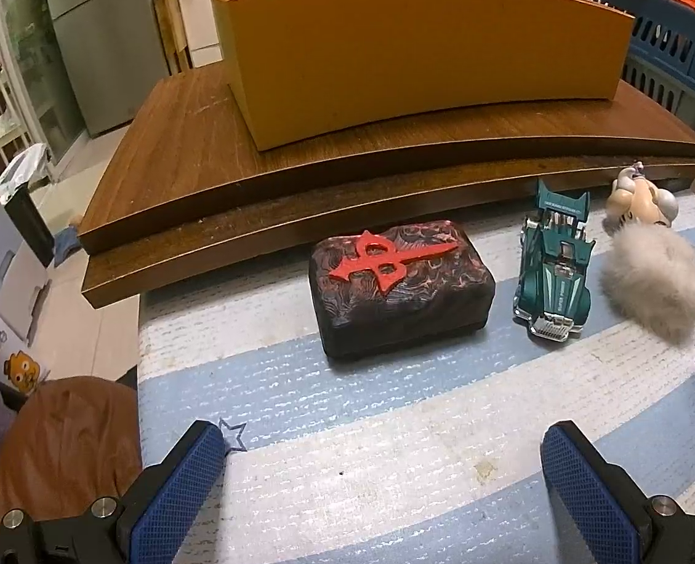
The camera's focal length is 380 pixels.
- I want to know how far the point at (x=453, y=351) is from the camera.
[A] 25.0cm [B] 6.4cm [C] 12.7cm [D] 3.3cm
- [C]
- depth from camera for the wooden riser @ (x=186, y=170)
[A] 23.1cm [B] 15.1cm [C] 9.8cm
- [B]
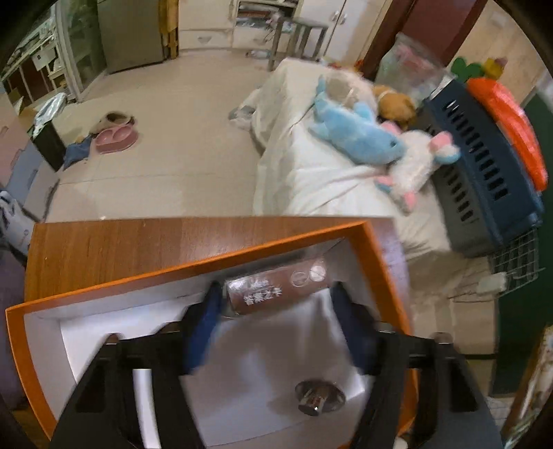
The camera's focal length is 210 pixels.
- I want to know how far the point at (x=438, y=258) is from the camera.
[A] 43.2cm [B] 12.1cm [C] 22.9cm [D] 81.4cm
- [A]
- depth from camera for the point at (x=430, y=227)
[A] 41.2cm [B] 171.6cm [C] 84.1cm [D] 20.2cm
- [A]
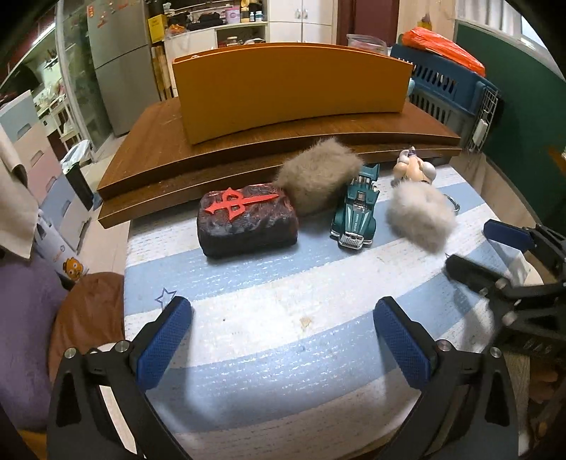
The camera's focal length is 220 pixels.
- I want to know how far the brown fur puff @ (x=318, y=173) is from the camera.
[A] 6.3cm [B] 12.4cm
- [B]
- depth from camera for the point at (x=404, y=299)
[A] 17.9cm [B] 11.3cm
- [B]
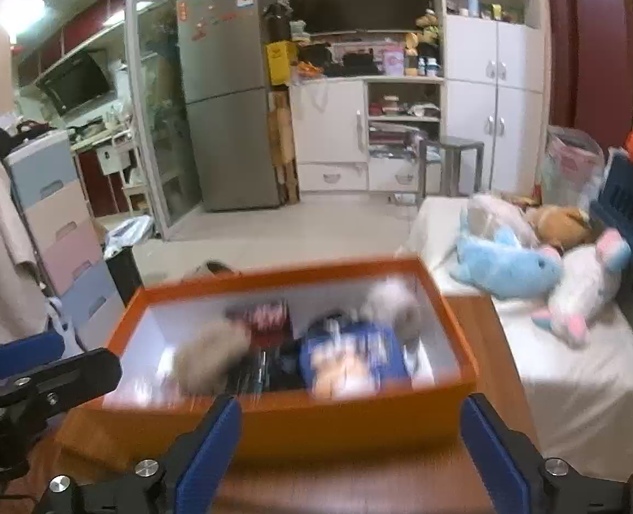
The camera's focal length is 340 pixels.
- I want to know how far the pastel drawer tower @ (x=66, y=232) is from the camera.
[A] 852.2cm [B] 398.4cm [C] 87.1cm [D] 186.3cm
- [C]
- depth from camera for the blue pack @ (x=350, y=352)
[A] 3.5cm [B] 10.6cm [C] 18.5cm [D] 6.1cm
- [C]
